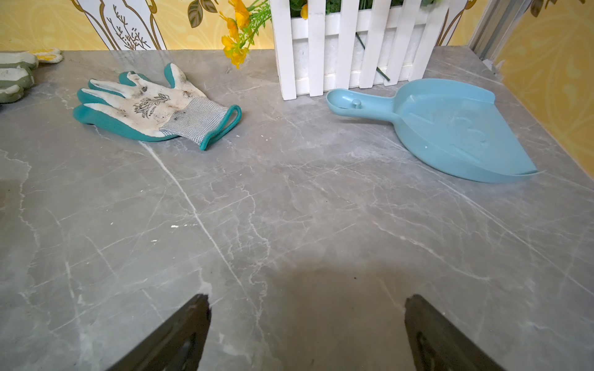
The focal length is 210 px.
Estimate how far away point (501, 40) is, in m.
0.361
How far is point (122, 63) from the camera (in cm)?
37.3
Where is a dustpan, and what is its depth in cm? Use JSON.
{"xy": [450, 125], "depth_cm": 23.6}
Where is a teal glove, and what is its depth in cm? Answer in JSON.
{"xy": [141, 110], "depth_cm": 26.0}
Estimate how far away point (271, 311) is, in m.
0.143
